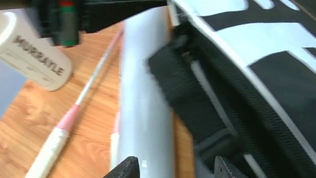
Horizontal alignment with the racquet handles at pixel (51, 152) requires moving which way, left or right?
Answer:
Left.
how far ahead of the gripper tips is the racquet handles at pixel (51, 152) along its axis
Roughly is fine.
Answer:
0.15 m.
